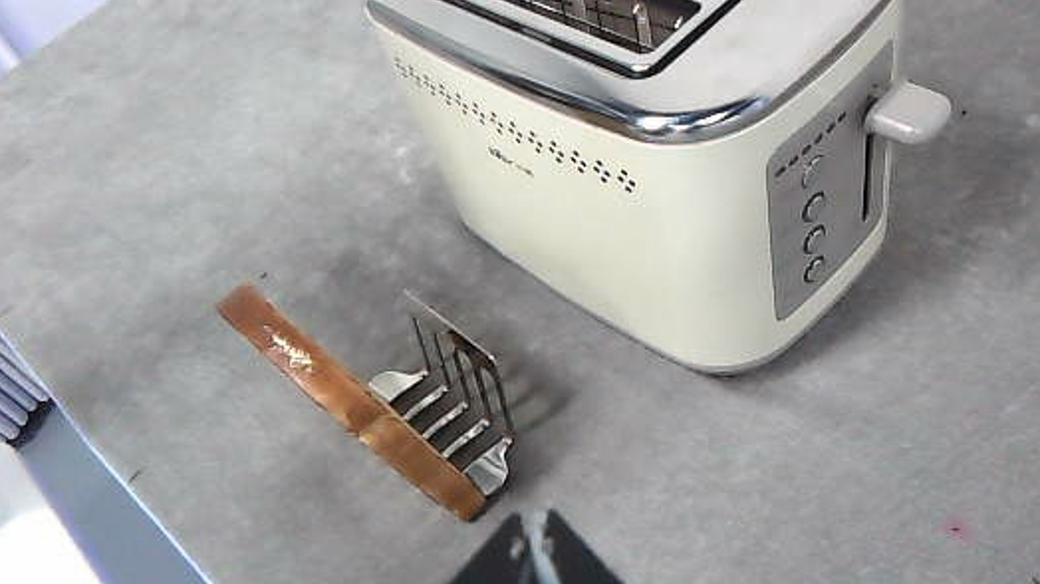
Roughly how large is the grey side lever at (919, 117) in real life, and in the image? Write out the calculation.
Real span ≈ 2.8 cm
Opposite edges: (876, 103), (944, 126)
Span in the image = √((944 − 876)² + (126 − 103)²) = 72 px
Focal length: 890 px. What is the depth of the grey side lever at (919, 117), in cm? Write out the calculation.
Distance = focal length × real span / span in the image = 890 × 2.8 / 72 = 34.6 cm
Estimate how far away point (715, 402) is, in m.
0.468
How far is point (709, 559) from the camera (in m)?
0.420
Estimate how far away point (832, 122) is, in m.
0.364
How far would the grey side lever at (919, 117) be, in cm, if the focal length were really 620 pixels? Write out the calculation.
Distance = focal length × real span / span in the image = 620 × 2.8 / 72 = 24.1 cm
